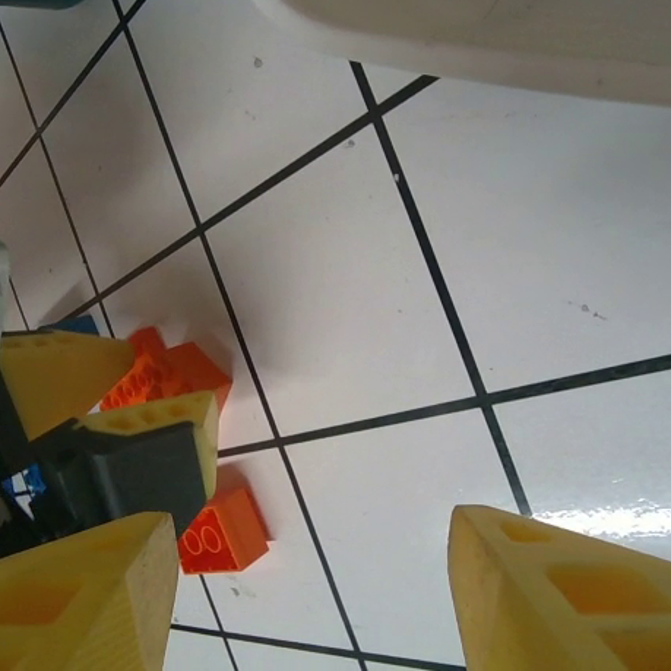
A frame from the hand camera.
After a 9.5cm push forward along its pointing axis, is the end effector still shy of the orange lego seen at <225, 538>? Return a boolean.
True
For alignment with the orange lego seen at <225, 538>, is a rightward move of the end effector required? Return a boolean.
False
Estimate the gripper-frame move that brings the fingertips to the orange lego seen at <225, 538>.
Left by 3.5cm, down by 12.7cm and forward by 12.0cm
